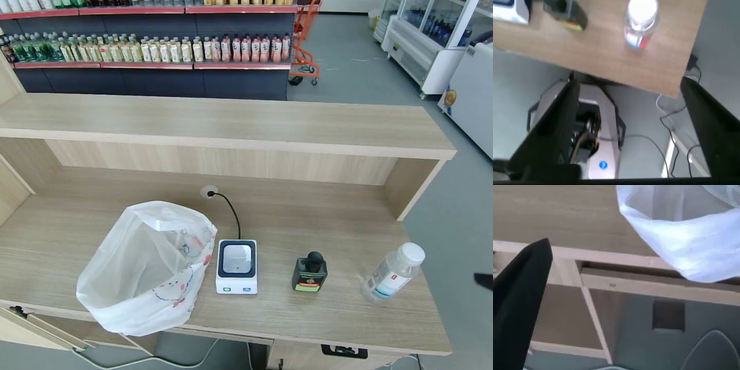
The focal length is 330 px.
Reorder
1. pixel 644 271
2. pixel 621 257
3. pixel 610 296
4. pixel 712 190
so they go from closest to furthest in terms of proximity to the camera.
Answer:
1. pixel 621 257
2. pixel 712 190
3. pixel 644 271
4. pixel 610 296

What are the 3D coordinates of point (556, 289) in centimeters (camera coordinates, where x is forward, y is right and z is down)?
(109.8, -19.4, 4.1)

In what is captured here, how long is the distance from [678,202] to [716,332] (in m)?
0.741

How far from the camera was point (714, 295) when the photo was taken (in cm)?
56.2

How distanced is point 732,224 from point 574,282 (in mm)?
314

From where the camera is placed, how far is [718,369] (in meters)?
1.061

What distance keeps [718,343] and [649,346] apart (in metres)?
0.235

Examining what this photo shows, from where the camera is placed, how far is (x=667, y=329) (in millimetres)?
1136

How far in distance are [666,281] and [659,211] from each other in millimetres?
128

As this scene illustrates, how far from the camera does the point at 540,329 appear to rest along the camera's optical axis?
3.450 ft

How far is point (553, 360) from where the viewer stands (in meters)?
1.135

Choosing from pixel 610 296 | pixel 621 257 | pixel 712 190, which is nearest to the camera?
pixel 621 257

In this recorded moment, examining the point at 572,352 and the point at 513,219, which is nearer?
the point at 513,219

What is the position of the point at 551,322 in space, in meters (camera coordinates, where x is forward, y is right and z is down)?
(1.054, -0.200, 0.142)

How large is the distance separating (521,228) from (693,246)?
26.2cm

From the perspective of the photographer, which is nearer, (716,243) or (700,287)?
(716,243)

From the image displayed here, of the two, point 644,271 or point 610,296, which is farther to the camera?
point 610,296

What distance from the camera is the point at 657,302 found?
1.198 meters

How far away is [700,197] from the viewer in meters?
0.507

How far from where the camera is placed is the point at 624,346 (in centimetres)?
113.1

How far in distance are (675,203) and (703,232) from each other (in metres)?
0.127

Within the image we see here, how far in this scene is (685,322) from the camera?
45.16 inches

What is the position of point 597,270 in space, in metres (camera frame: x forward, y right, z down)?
(0.569, -0.032, -0.013)
